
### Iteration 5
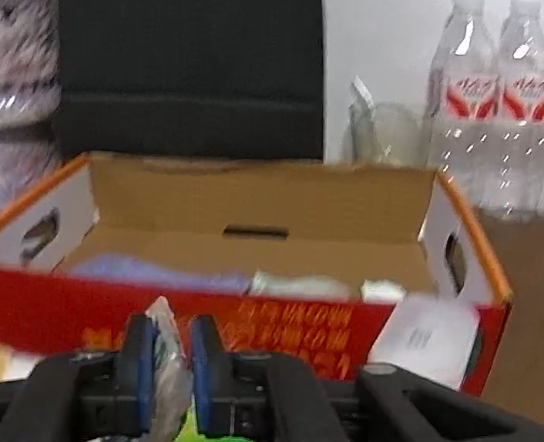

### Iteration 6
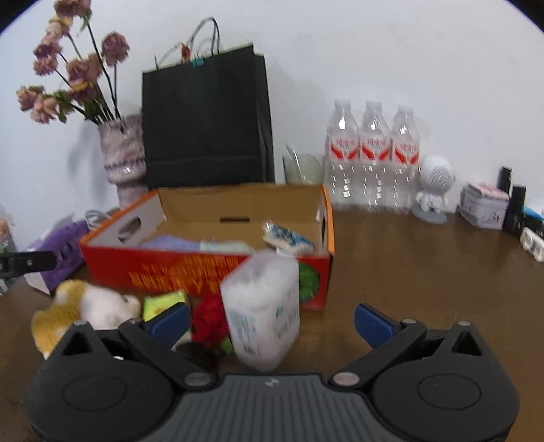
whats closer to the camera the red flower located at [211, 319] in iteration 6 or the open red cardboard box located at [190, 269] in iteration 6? the red flower
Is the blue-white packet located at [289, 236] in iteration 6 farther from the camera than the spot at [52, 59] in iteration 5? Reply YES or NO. NO

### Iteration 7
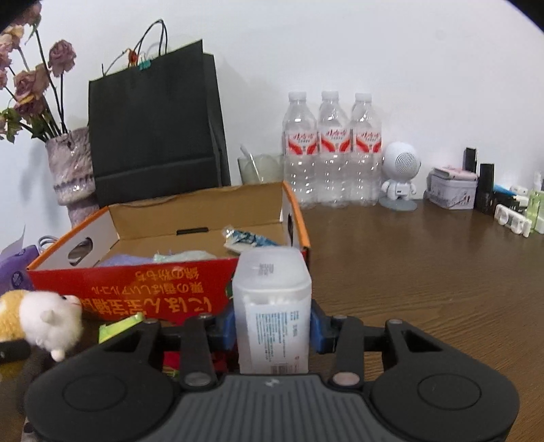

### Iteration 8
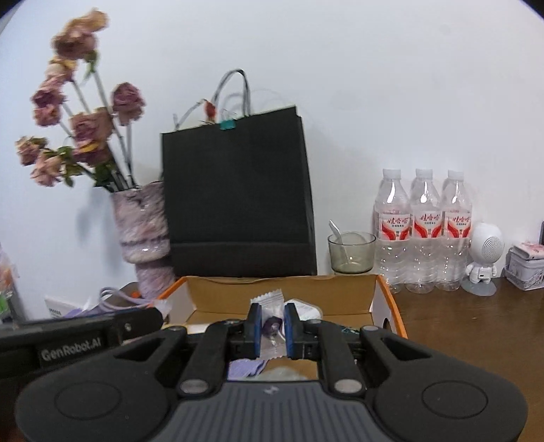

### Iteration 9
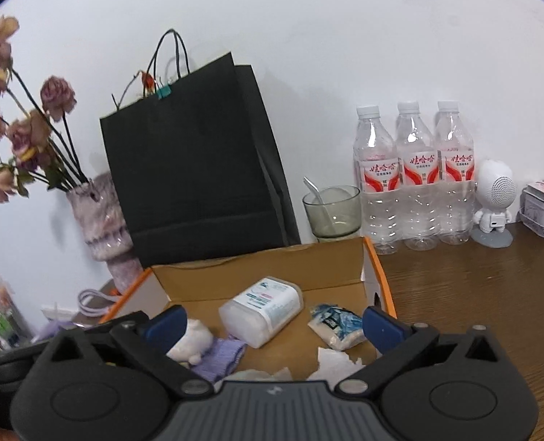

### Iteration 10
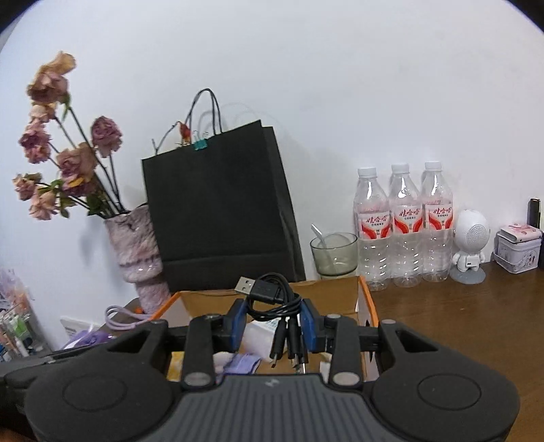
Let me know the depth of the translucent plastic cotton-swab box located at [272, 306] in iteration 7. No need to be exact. ~102 mm
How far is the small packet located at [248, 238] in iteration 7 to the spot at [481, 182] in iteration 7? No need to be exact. ~512 mm
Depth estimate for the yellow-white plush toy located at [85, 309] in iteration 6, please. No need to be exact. ~202 mm
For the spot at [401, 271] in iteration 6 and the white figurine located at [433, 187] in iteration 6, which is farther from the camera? the white figurine located at [433, 187] in iteration 6
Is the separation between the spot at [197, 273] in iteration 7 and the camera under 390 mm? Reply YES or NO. YES
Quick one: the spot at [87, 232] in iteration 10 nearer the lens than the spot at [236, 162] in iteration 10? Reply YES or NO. NO
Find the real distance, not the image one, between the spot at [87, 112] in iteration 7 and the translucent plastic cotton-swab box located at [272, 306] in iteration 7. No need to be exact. ~637 mm
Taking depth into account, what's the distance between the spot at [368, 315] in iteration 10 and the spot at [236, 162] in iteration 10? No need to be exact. ~284 mm
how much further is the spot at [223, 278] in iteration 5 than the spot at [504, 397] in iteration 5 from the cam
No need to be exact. ~113 mm
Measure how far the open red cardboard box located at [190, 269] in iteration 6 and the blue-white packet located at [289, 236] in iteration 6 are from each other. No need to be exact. ~161 mm
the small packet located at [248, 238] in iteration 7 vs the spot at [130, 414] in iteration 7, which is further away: the small packet located at [248, 238] in iteration 7
